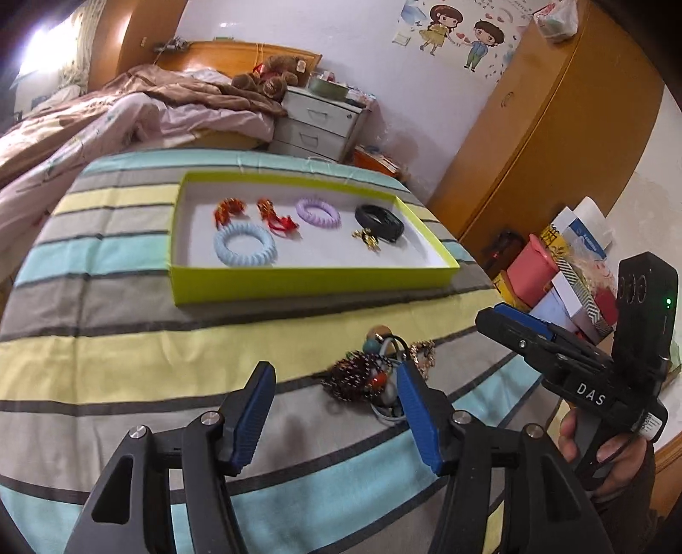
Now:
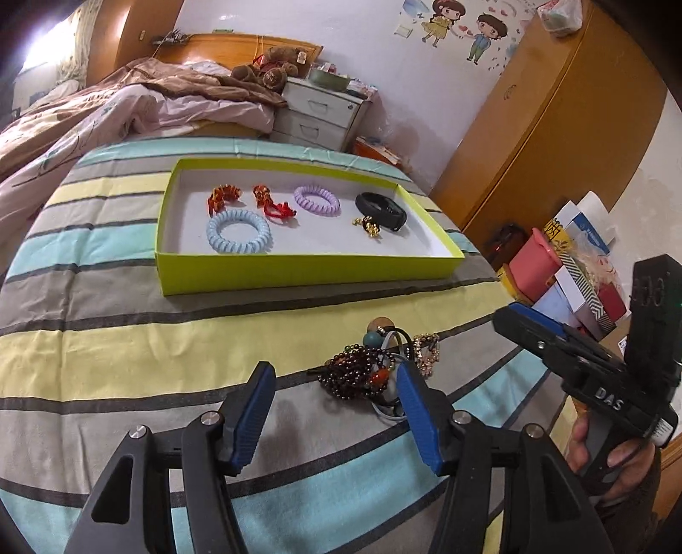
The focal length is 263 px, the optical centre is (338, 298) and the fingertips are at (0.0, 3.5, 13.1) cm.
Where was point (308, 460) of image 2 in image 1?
[313, 457]
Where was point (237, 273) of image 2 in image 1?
[244, 284]
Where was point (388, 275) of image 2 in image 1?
[388, 285]
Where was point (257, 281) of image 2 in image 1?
[263, 291]
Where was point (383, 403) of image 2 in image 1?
[382, 405]
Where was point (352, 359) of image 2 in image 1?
[353, 365]
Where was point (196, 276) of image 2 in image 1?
[206, 287]
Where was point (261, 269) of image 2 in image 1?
[267, 281]
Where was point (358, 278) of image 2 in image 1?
[359, 288]
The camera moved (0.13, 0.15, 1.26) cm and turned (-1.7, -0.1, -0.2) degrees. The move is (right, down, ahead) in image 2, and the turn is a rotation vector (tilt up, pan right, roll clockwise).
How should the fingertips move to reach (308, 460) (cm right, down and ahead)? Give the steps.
Match in image 1: (313, 457)
Lens distortion: too large to triangulate
Depth by eye ≈ 11.6 cm
Right of the camera ≈ -1.5 cm
Down from the camera ≈ 8.3 cm
Offset = (right, down, depth) - fingertips = (-1.5, 8.3, 11.6) - (0.0, 3.5, 13.1) = (-1.5, 4.8, -1.5) cm
Between the fingers? no
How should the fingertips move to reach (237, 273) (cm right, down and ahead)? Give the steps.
Match in image 1: (244, 284)
Lens distortion: small
With the camera's turn undone = (244, 284) rotated by (1.7, 0.1, 0.2) degrees = (244, 276)
Disparity in x = 244 - 237 = 7 px, too small to triangulate
Depth by eye ≈ 15.3 cm
Right of the camera ≈ -6.2 cm
Down from the camera ≈ -1.5 cm
Offset = (right, down, depth) - fingertips = (-6.2, -1.5, 15.3) - (0.0, 3.5, 13.1) = (-6.2, -5.0, 2.2) cm
Between the fingers? no
